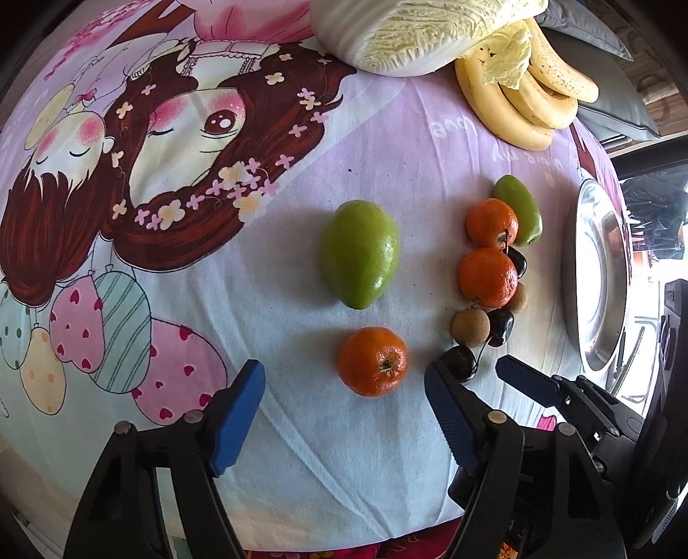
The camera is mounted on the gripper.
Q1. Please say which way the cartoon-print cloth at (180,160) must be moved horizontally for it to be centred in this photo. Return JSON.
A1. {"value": "right"}

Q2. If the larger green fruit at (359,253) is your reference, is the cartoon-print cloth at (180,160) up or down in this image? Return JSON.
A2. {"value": "up"}

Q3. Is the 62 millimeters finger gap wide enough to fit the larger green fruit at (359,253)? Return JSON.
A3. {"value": true}

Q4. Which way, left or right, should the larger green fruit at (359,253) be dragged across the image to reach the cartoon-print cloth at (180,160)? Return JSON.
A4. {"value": "left"}

